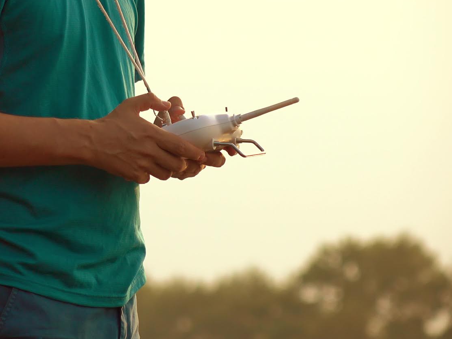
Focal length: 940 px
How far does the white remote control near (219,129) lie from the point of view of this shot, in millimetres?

1200 millimetres

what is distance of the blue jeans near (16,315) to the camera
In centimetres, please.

113 centimetres

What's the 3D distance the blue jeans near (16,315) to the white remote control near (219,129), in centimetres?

34 centimetres

